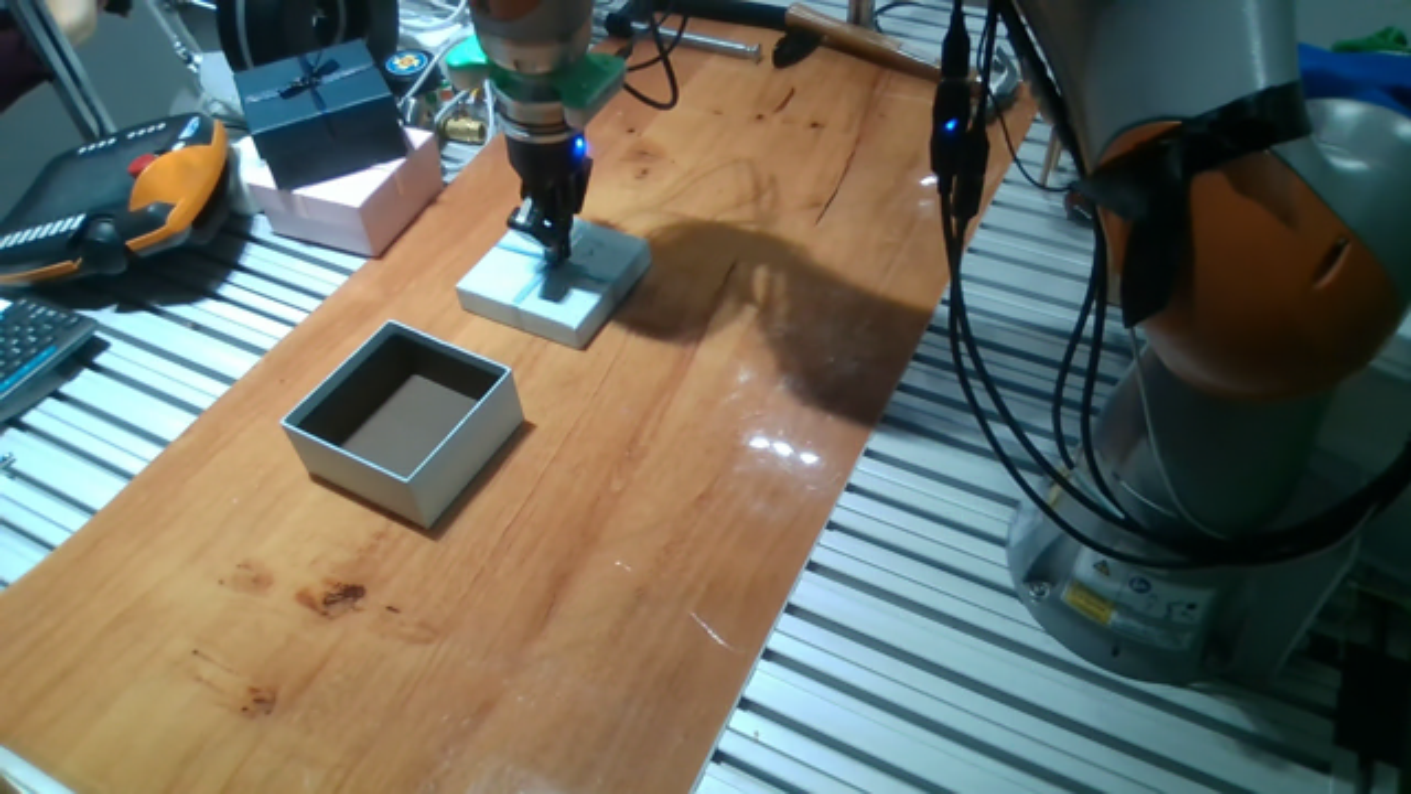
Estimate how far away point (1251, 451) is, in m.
0.649
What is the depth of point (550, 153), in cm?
93.7
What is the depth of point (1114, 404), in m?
0.699
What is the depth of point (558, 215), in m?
1.009
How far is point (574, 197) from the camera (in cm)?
102.6
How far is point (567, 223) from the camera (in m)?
1.060
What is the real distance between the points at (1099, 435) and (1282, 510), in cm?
12.0
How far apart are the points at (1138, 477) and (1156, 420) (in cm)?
4.0
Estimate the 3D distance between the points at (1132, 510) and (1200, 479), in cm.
4.9
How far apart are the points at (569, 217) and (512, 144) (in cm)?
12.4
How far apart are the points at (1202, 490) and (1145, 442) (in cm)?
4.6
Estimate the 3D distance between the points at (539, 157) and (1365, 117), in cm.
64.9
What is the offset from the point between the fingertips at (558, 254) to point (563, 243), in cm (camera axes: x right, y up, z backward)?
0.4, 1.2, -0.5
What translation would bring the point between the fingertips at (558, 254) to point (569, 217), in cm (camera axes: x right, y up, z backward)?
1.5, 3.5, 2.8
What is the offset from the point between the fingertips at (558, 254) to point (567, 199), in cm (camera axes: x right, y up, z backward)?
1.6, 5.0, 4.6
